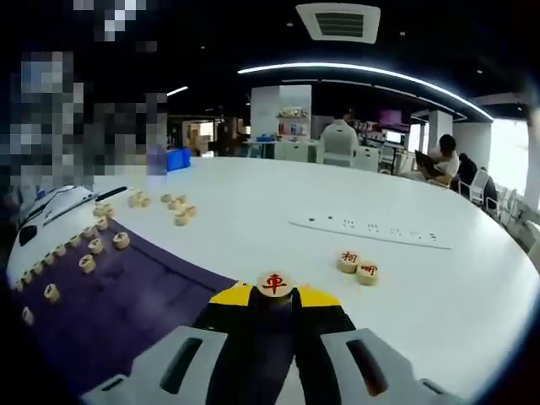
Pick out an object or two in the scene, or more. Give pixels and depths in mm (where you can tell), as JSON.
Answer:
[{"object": "mat", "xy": [126, 312]}, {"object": "long white strip", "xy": [371, 229], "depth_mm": 251}]

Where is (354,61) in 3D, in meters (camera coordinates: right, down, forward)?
(1.598, -2.820, 2.386)

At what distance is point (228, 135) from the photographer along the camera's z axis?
4.975 meters

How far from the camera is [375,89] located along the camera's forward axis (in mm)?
3850

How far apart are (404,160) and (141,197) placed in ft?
15.801

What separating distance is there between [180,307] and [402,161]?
15.697 feet

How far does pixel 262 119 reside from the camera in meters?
4.852

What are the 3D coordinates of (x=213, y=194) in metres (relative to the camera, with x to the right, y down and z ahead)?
(-0.138, -0.021, 0.388)

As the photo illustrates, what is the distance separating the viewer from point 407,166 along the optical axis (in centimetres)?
344.8

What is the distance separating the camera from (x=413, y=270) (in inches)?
6.16

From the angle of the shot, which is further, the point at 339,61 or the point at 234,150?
the point at 234,150

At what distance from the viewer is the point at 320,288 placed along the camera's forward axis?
0.152 m

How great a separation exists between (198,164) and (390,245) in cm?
81.3

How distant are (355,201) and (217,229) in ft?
0.962

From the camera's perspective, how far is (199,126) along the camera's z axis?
4.617 metres

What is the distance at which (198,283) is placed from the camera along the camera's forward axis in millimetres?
150

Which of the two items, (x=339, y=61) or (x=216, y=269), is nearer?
(x=216, y=269)

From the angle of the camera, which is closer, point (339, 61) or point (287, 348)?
point (287, 348)
